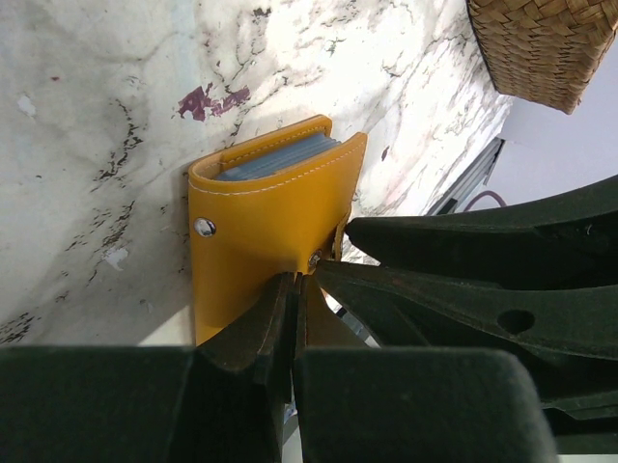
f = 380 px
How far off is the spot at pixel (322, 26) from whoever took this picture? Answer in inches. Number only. 5.0
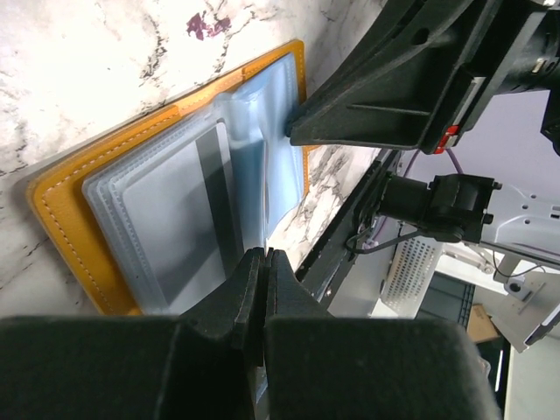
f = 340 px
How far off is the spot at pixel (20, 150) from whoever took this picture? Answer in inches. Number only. 3.5
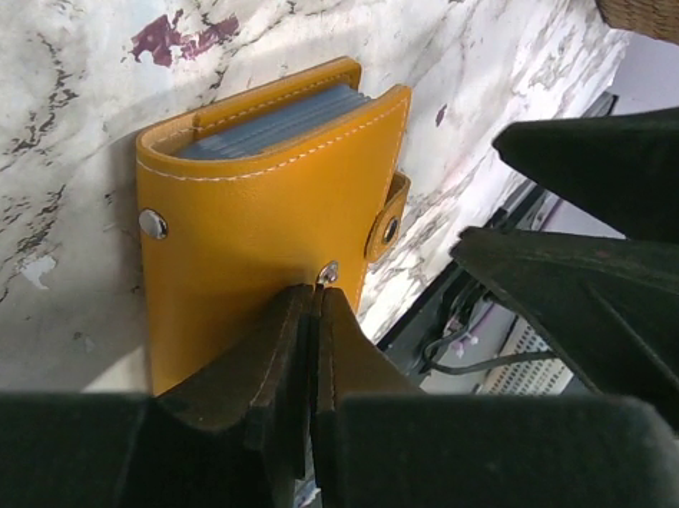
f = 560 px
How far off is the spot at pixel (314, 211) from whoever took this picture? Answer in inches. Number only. 5.1
